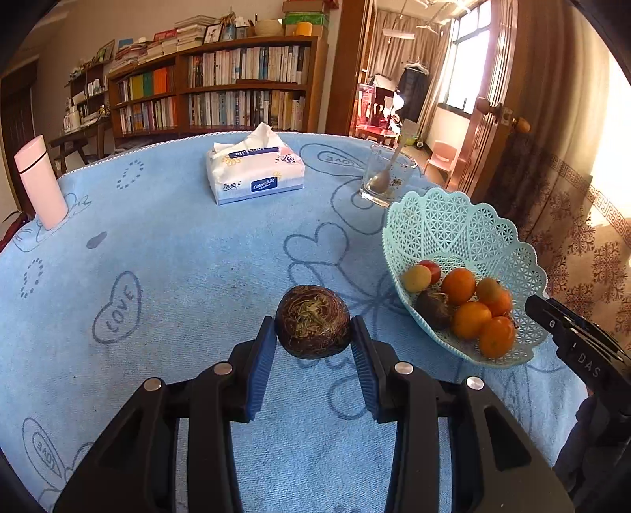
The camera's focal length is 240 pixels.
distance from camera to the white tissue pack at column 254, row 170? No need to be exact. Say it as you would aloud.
Twenty-nine centimetres
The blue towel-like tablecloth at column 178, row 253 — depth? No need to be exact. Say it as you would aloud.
Twenty-three centimetres
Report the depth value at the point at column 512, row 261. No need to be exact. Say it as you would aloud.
Twenty-three centimetres
